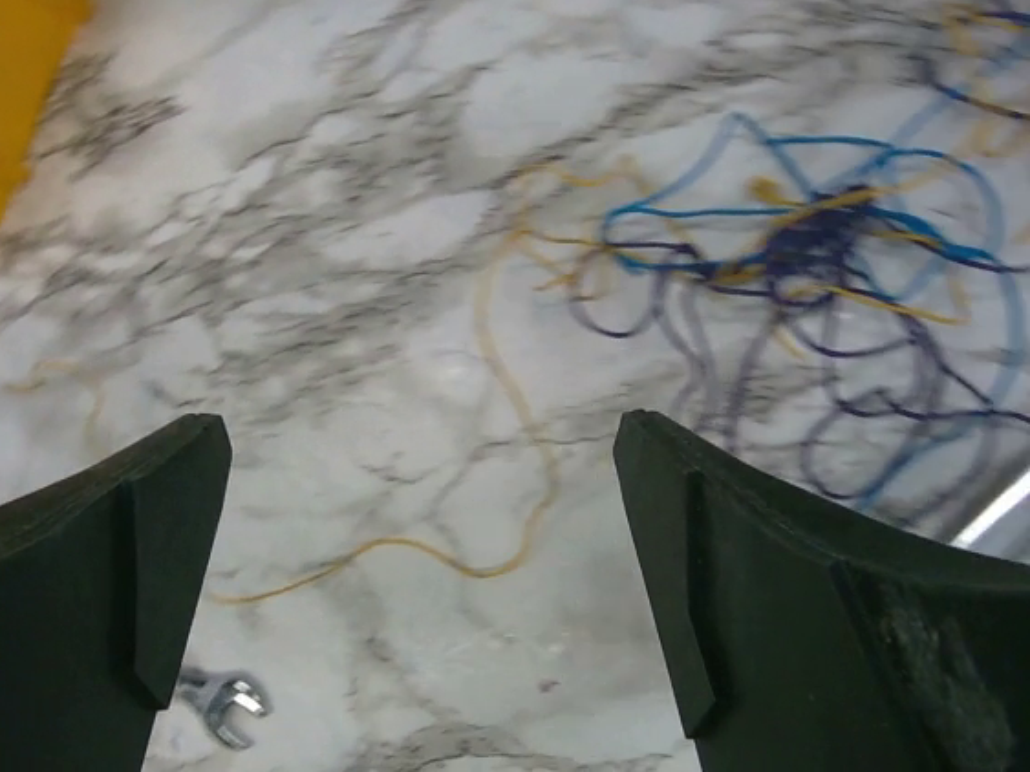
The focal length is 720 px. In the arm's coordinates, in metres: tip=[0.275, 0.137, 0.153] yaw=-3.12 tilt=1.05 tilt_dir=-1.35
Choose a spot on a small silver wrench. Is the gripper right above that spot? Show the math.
Small silver wrench: at (227, 697)
Going straight down, the gripper lands at: (551, 436)
Offset right in the image: about -0.142 m
Offset up in the image: about -0.108 m
Image right, in the arm's axes = (cos(yaw), sin(yaw)) = (cos(-3.12), sin(-3.12)) = (-1.000, -0.022)
Image up, in the arm's axes = (-sin(yaw), cos(yaw)) = (0.022, -1.000)
Move = offset right * image right + offset up * image up = -0.142 * (-1.000, -0.022) + (-0.108) * (0.022, -1.000) = (0.140, 0.111) m
Target = tip + move = (0.275, 0.137) + (0.140, 0.111) = (0.415, 0.248) m
Length of the move = sqrt(0.140^2 + 0.111^2) = 0.179 m
Lined up (within 0.02 m)? 0.179 >= 0.02, so no
